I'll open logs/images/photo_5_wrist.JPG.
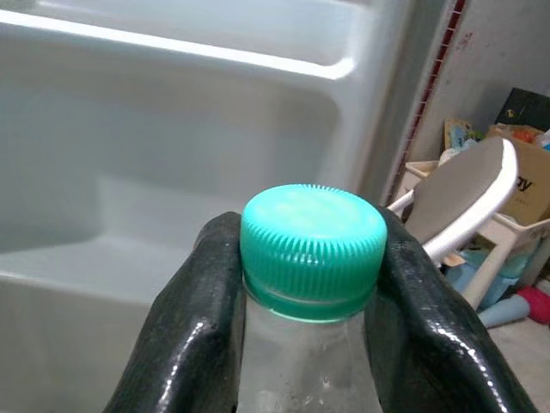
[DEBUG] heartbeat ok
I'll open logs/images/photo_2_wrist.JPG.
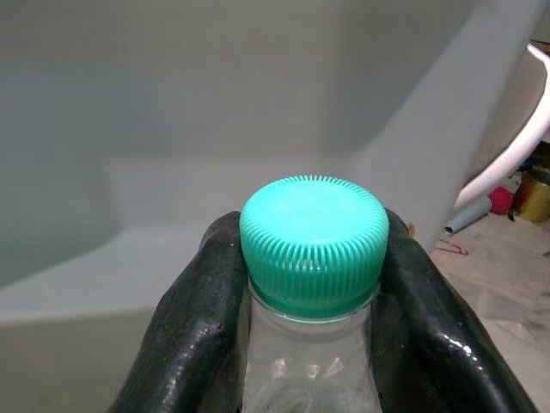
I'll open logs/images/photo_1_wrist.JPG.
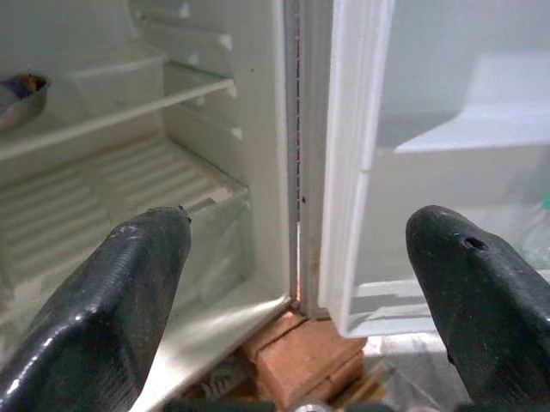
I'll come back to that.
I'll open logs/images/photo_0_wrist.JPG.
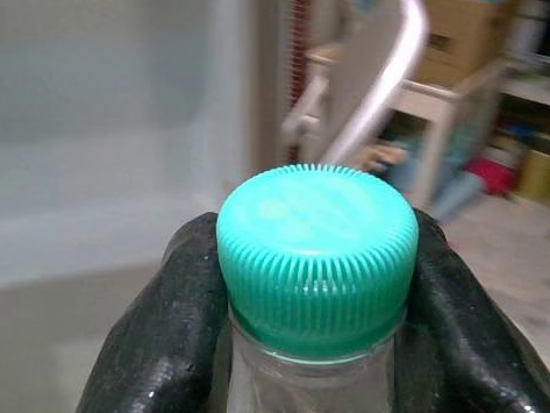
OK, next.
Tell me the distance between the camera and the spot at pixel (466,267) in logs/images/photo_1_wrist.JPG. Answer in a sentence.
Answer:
Its depth is about 7.3 cm.
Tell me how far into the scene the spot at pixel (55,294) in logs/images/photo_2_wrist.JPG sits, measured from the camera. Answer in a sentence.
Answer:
The depth is 23.2 cm.
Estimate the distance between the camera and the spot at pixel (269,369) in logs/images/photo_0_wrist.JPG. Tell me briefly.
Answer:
Roughly 7.3 cm from the viewpoint.
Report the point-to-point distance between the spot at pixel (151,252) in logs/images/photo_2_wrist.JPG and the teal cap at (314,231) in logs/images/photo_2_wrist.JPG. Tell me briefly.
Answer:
~22.2 cm
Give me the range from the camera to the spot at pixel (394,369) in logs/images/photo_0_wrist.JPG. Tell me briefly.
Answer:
Estimated at 7.8 cm.
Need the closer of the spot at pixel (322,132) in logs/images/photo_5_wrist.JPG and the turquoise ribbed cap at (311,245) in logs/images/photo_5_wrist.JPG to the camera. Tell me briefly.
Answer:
The turquoise ribbed cap at (311,245) in logs/images/photo_5_wrist.JPG, I think.
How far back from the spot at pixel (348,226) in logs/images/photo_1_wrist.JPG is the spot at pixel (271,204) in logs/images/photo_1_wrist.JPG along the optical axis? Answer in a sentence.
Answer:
The spot at pixel (271,204) in logs/images/photo_1_wrist.JPG is farther by 12.4 cm.
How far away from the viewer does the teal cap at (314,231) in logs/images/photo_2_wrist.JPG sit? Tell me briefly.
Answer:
Roughly 6.6 cm.
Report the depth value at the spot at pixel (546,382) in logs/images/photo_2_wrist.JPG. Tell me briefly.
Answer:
Maybe 89.2 cm.
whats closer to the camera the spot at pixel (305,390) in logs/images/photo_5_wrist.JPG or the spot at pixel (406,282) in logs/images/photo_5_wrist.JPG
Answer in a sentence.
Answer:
The closer one is the spot at pixel (406,282) in logs/images/photo_5_wrist.JPG.
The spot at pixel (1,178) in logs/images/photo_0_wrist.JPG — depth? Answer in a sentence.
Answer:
Its depth is about 35.9 cm.
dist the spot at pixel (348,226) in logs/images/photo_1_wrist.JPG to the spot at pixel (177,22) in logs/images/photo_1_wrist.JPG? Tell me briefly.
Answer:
Approximately 36.0 cm.
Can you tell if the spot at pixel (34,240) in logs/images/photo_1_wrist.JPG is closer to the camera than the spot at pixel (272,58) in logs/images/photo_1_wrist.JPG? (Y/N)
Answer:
N.
